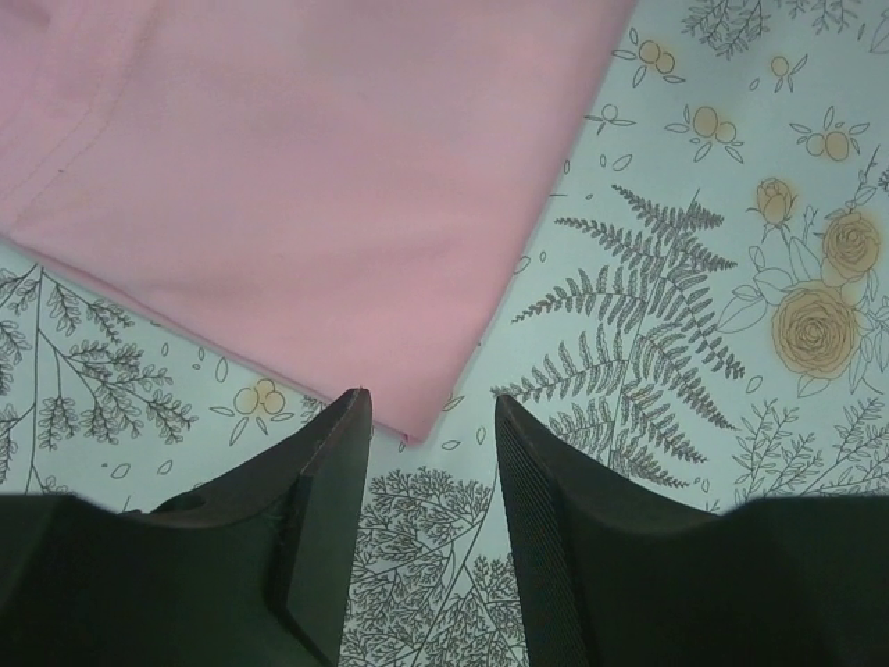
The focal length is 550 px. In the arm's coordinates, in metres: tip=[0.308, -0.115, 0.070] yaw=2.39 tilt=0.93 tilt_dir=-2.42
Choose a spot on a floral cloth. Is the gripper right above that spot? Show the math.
Floral cloth: pixel (689, 327)
Spot straight below the gripper: (411, 393)
Gap right in the picture ≈ 0.112 m
Gap up in the picture ≈ 0.027 m
Picture right, in the arm's axes = (cos(yaw), sin(yaw)) = (cos(2.39), sin(2.39)) = (-0.731, 0.683)
Picture up, in the arm's axes = (-sin(yaw), cos(yaw)) = (-0.683, -0.731)
Move = gap right × picture right + gap up × picture up = 0.112 × (-0.731, 0.683) + 0.027 × (-0.683, -0.731) = (-0.100, 0.057) m
Goal = tip + move = (0.308, -0.115) + (-0.100, 0.057) = (0.208, -0.058) m
Length of the move = √((-0.100)² + 0.057²) = 0.115 m
Lined up (within 0.02 m)? 0.115 ≥ 0.02, so no
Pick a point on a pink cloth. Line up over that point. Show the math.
Pink cloth: pixel (307, 181)
Spot straight below the gripper: (411, 393)
Gap right in the picture ≈ -0.040 m
Gap up in the picture ≈ 0.079 m
Picture right, in the arm's axes = (cos(yaw), sin(yaw)) = (cos(2.39), sin(2.39)) = (-0.731, 0.683)
Picture up, in the arm's axes = (-sin(yaw), cos(yaw)) = (-0.683, -0.731)
Move = gap right × picture right + gap up × picture up = -0.040 × (-0.731, 0.683) + 0.079 × (-0.683, -0.731) = (-0.025, -0.085) m
Goal = tip + move = (0.308, -0.115) + (-0.025, -0.085) = (0.283, -0.200) m
Length of the move = √((-0.025)² + (-0.085)²) = 0.089 m
Already lined up (within 0.02 m)? 0.089 ≥ 0.02, so no
